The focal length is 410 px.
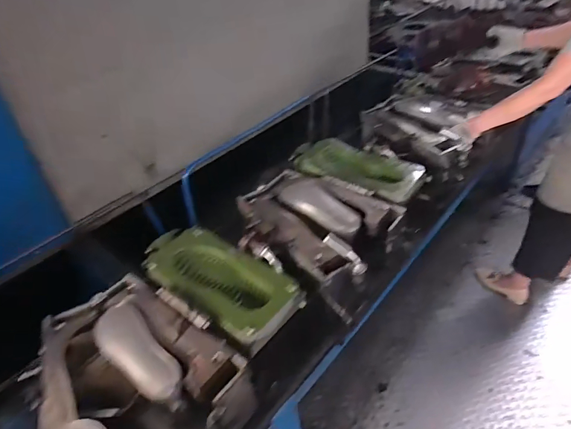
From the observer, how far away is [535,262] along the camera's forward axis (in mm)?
1784

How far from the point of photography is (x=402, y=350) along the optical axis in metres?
1.588

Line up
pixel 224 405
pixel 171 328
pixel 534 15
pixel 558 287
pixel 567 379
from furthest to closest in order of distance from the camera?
pixel 534 15, pixel 558 287, pixel 567 379, pixel 171 328, pixel 224 405

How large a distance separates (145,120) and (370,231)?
3.369 ft

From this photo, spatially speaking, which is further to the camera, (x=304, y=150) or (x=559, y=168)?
(x=559, y=168)

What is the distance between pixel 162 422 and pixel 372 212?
0.667 meters

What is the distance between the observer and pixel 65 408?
691mm

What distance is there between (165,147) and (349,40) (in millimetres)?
1309

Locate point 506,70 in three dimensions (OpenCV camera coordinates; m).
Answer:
(0.903, -0.588, 1.658)

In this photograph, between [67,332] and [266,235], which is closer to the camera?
[67,332]

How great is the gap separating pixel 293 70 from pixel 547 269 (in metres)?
1.514

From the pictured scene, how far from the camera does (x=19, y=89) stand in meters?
1.225

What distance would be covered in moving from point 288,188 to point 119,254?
2.625 ft

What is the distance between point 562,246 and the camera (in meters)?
1.691

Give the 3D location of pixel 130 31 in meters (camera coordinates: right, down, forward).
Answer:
(-0.558, -0.660, 1.463)

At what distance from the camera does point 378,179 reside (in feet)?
3.886

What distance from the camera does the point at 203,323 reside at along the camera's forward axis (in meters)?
0.789

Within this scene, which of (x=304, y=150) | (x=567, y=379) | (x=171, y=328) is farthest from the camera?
(x=567, y=379)

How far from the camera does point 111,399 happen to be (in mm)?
892

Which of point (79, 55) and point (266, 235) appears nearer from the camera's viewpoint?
point (266, 235)

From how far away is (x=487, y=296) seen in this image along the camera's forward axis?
5.835 ft

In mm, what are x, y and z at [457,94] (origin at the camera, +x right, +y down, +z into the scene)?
(634, -442, 1499)

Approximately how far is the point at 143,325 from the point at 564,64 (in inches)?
53.71
